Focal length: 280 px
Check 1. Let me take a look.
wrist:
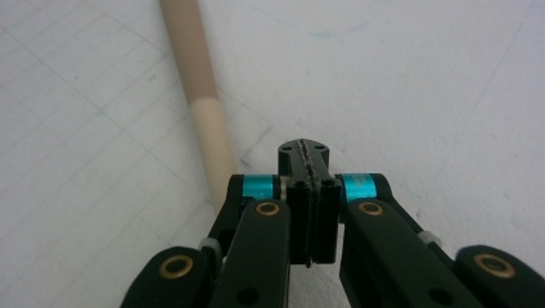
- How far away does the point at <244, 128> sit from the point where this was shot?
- It's roughly 13.6 cm from the lens.
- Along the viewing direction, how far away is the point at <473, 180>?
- 12.0 cm, roughly.
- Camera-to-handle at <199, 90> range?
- Somewhere near 14.4 cm.
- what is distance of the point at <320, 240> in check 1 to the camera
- The point at <320, 240> in check 1 sits about 7.6 cm away.
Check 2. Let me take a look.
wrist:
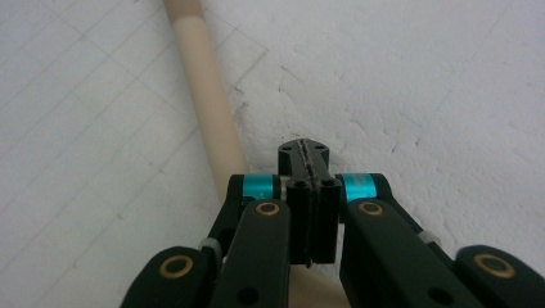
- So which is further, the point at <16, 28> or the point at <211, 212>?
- I'd go with the point at <16, 28>.
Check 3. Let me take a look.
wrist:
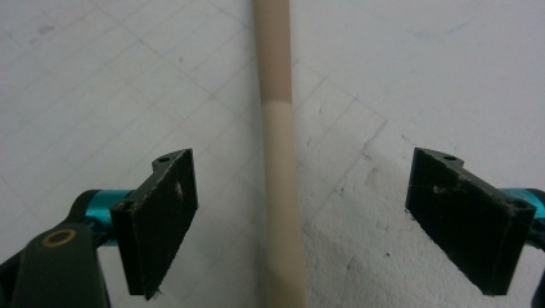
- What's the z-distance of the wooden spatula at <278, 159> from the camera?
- It's 12.8 cm away.
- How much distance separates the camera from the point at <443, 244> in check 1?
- Looks like 11.0 cm.
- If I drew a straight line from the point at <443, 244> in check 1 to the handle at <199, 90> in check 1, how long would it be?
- Roughly 13.0 cm.
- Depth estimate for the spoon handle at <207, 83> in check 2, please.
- 11.7 cm from the camera.
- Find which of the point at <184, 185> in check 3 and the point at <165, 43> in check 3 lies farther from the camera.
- The point at <165, 43> in check 3 is further.
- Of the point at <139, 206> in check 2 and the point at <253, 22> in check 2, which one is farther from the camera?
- It would be the point at <253, 22> in check 2.
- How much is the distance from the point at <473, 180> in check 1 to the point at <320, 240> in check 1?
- About 8.7 cm.
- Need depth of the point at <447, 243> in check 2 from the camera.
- Its depth is about 9.9 cm.
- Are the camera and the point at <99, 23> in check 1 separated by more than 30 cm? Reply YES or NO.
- NO
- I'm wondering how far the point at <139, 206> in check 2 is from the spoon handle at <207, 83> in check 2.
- roughly 5.6 cm
